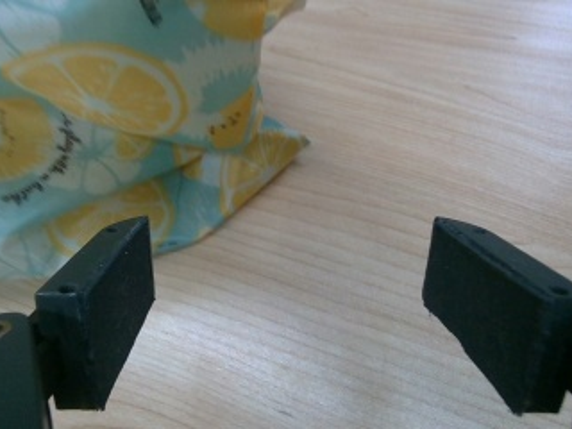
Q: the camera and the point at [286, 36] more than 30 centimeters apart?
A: no
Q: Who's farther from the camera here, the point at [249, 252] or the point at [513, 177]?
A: The more distant is the point at [513, 177].
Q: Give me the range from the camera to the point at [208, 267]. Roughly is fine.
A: 16 centimeters from the camera.
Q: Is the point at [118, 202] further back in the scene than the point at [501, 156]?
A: no
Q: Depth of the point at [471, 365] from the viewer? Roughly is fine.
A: I'd say 14 centimeters.
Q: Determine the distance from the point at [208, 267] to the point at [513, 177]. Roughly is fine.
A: It's about 15 centimeters.
